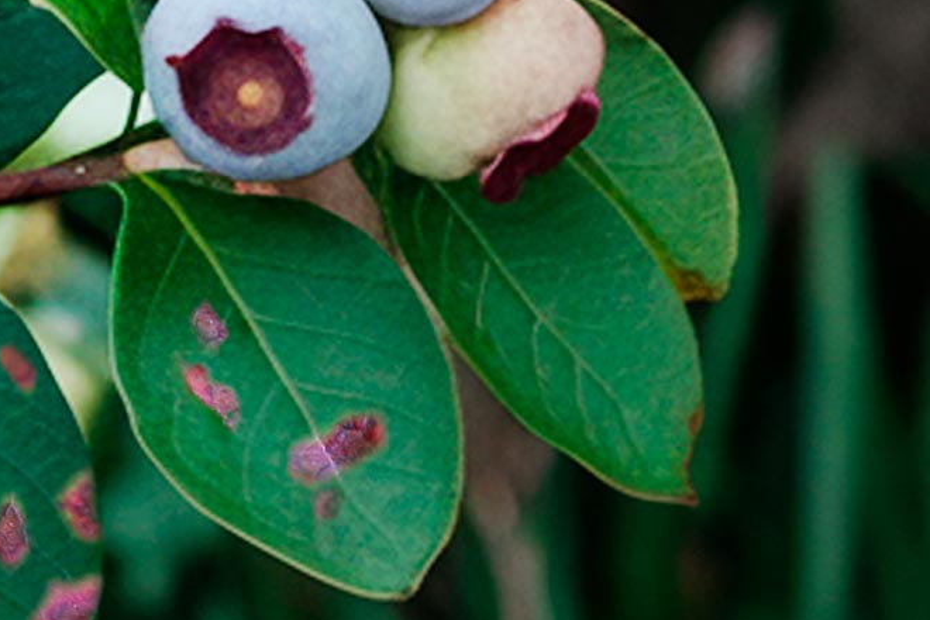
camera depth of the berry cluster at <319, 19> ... 149 mm
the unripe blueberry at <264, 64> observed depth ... 148 mm
